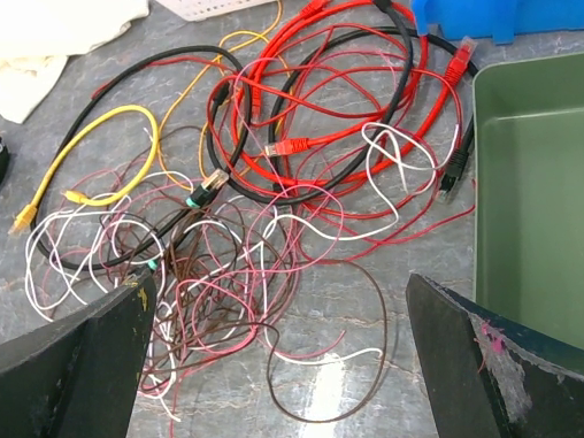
Input: Which has the lower depth value, the spot at 138,60 or the spot at 204,240? Answer in JSON.
Output: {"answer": "spot at 204,240"}
Input: Please tell me the depth of the spot at 145,35 as seen from the camera. Use centimeters. Answer in JSON.
Output: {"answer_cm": 58.9}
Input: Would you say the spot at 500,379 sits under 4 centimeters away from the camera? Answer in JSON.
Output: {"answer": false}
Input: Distance of the spot at 175,235 from the lens, in centimeters? Answer in JSON.
Output: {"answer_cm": 42.5}
Input: From where this photo was taken, how far away is the spot at 128,246, in centimeters? Answer in JSON.
Output: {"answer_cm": 44.8}
